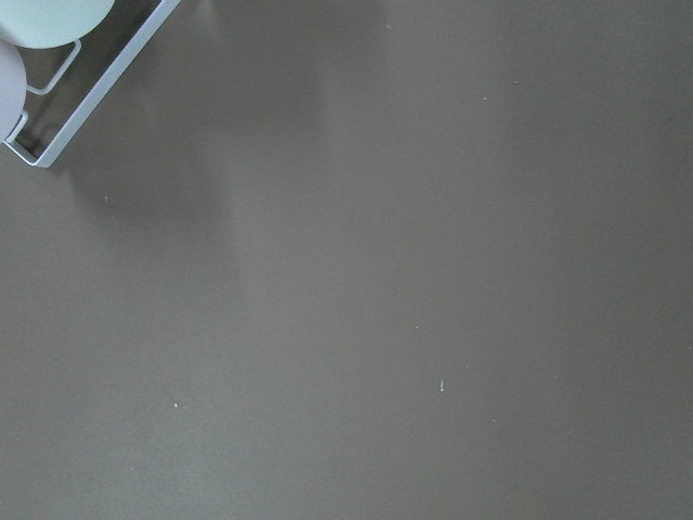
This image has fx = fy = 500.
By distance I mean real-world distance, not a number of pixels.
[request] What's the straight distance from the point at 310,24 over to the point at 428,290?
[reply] 7.5 inches
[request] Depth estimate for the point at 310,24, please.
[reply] 12.9 inches
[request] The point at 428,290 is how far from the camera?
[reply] 13.3 inches
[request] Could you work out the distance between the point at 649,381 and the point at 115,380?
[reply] 14.3 inches
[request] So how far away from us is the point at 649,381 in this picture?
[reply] 13.1 inches
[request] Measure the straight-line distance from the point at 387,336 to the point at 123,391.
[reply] 7.4 inches
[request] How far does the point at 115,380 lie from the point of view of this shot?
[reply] 13.9 inches
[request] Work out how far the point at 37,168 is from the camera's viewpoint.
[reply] 13.6 inches
